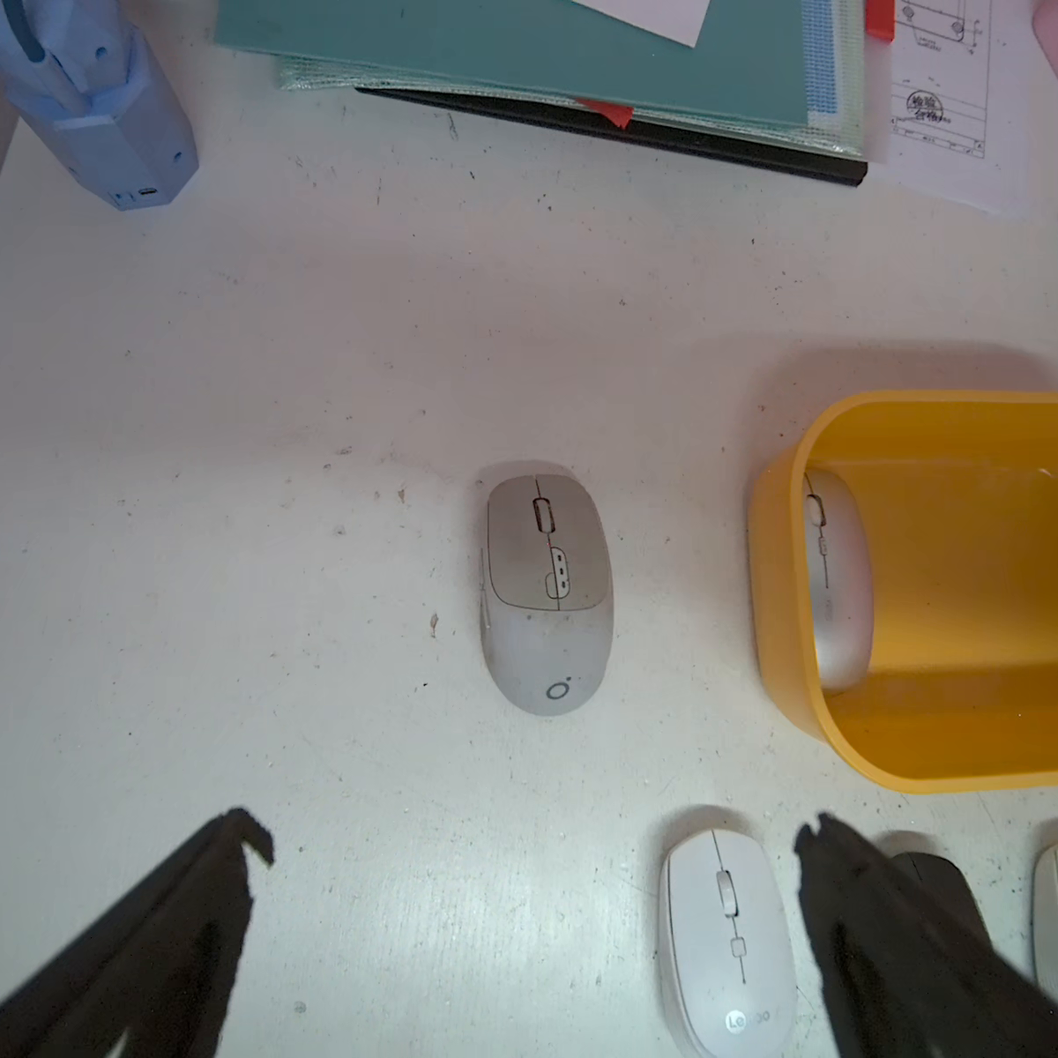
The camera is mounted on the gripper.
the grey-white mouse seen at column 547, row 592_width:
6 centimeters
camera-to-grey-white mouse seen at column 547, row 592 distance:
27 centimeters
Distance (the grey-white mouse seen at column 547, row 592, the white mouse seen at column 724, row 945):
18 centimeters
